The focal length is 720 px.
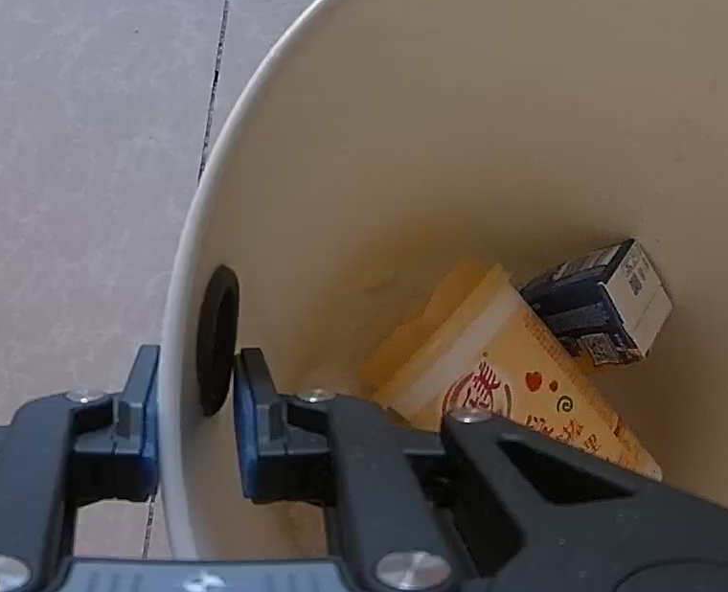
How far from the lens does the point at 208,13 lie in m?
0.423

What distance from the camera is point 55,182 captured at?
14.84 inches

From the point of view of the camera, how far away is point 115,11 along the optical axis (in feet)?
1.364

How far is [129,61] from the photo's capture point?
40.5 centimetres

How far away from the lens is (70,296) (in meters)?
0.360

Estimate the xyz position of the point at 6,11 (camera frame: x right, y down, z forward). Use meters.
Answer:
(-0.234, -0.189, 0.407)

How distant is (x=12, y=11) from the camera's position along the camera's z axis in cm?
40.7

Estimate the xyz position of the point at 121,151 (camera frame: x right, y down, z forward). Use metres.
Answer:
(-0.138, -0.082, 0.387)

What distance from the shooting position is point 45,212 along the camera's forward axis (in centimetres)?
37.1

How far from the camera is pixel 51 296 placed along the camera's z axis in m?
0.358

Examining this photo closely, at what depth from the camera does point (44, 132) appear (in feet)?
1.264
